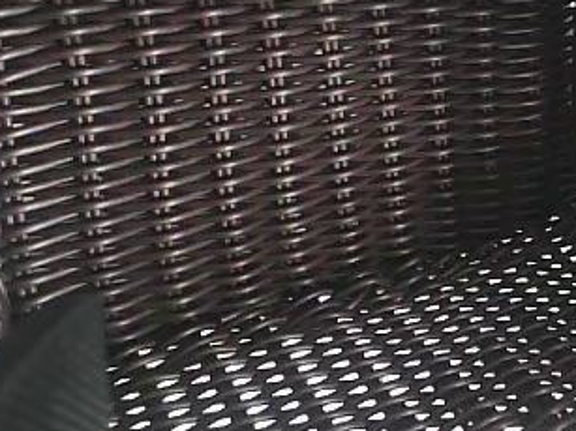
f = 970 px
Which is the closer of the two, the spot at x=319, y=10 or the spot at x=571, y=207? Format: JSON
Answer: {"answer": "spot at x=319, y=10"}
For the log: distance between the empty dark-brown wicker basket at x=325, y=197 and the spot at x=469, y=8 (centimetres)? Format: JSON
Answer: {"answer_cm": 8.5}
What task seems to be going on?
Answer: Possibly reaching into a basket
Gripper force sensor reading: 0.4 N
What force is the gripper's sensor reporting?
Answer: The gripper's force sensor is reporting 0.4 N.
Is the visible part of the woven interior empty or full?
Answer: Empty
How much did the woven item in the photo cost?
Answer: The photo can't show what it cost, so I can't tell.
